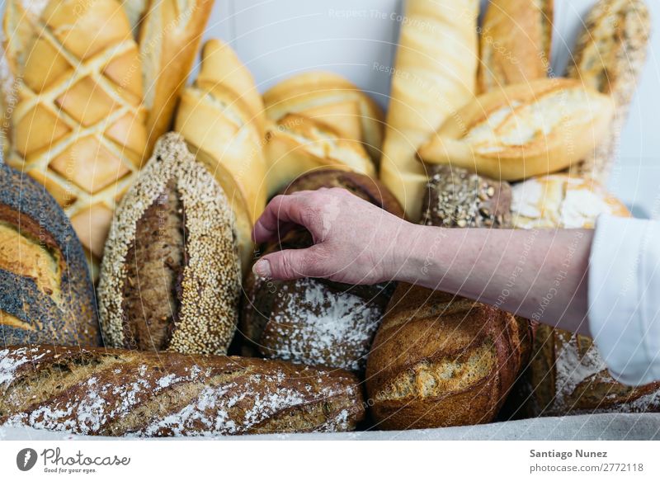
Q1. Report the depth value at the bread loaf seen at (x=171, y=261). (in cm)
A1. It's roughly 70.7 centimeters from the lens.

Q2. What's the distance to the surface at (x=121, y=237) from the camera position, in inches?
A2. The surface at (x=121, y=237) sits about 28.7 inches away.

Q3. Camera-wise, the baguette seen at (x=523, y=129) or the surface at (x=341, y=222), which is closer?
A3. Pretty sure it's the surface at (x=341, y=222).

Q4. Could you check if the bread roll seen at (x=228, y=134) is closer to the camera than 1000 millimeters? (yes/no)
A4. Yes

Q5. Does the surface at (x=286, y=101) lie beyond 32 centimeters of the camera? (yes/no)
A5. Yes

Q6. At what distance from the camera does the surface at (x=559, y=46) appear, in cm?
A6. It's about 81.0 centimeters away.

